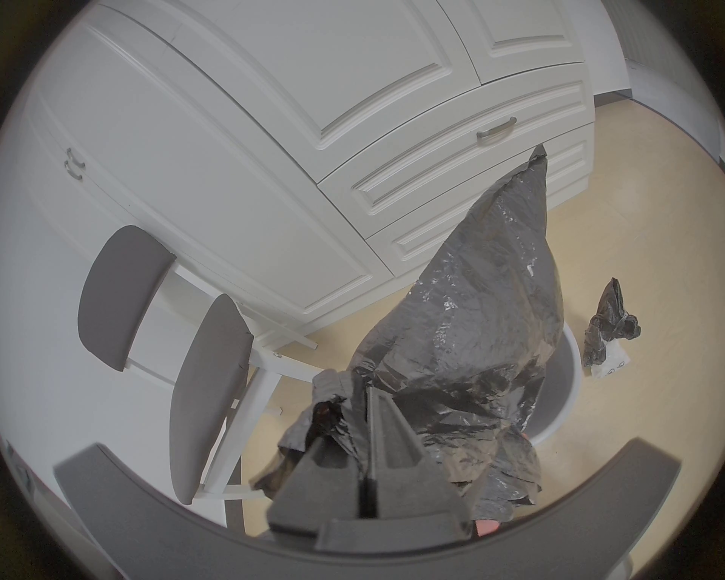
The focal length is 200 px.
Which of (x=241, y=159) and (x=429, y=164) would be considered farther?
(x=429, y=164)

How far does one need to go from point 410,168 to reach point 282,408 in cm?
93.0

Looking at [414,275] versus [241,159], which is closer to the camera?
[241,159]

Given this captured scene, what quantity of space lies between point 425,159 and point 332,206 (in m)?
0.223

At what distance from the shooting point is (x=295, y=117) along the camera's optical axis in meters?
0.264

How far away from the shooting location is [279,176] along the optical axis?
0.341 m

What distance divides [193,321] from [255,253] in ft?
1.693

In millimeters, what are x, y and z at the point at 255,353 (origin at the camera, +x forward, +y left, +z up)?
(253, 154, -91)

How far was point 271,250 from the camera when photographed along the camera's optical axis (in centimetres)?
47.7

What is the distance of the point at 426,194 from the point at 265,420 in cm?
104.3

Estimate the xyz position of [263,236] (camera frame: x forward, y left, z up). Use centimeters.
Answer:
(44.1, 24.4, 13.3)

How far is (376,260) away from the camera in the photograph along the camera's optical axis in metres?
0.553

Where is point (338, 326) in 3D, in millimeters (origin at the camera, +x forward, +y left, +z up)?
(764, 92, -140)

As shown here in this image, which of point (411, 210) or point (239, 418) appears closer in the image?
point (239, 418)

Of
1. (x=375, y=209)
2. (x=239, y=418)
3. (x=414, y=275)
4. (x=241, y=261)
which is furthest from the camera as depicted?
(x=414, y=275)

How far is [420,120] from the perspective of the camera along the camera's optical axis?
28.8 cm

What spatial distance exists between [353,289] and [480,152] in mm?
518

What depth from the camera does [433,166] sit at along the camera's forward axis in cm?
36.4

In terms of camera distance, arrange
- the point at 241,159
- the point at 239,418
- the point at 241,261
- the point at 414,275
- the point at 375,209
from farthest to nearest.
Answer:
the point at 414,275 > the point at 241,261 > the point at 375,209 > the point at 241,159 > the point at 239,418

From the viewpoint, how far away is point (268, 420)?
0.713m

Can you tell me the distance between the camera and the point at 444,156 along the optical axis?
0.343 m

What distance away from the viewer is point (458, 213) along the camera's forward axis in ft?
1.506
